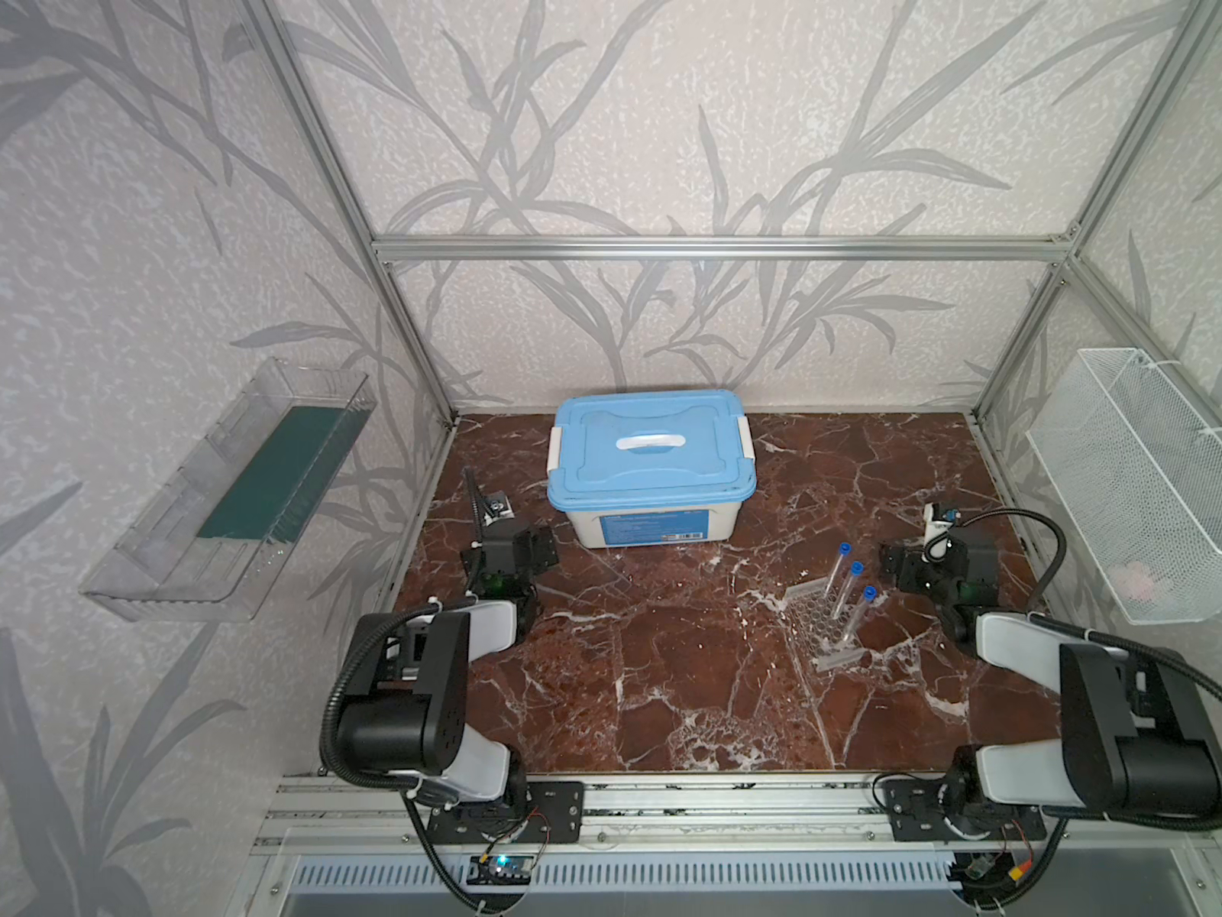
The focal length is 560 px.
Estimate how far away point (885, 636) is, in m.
0.921
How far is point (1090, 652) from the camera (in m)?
0.482
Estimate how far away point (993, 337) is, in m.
1.143
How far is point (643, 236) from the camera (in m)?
0.970
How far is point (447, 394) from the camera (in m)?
1.225
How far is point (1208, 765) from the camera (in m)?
0.432
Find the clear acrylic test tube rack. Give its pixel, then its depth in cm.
(834, 643), 90.0 cm
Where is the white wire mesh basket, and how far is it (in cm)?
(1171, 500), 64.7 cm
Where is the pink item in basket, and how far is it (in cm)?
(1135, 579), 74.0 cm
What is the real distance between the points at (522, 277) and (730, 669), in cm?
77.3
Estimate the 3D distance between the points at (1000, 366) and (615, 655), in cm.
95.6
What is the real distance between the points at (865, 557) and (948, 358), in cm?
48.5
